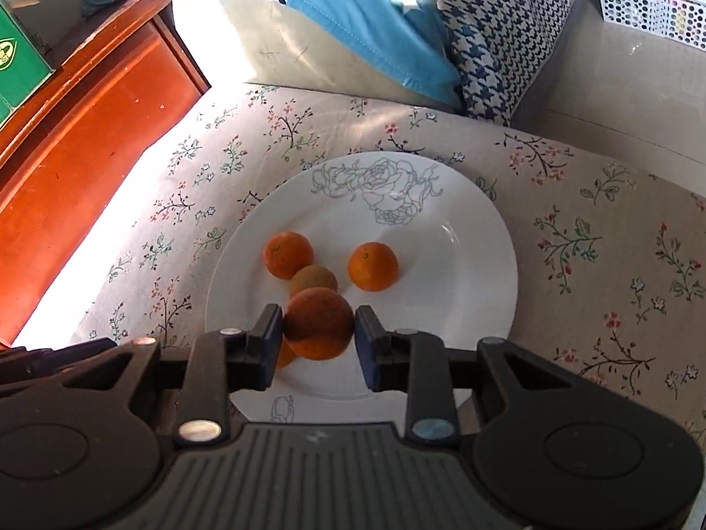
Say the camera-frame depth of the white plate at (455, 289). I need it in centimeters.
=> 21.5 cm
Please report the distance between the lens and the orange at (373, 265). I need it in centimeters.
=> 22.2 cm
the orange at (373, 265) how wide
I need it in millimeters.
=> 29 mm
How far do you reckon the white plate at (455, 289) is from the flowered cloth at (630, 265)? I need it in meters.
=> 0.113 m
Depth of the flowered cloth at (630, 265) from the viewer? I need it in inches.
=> 7.0 in
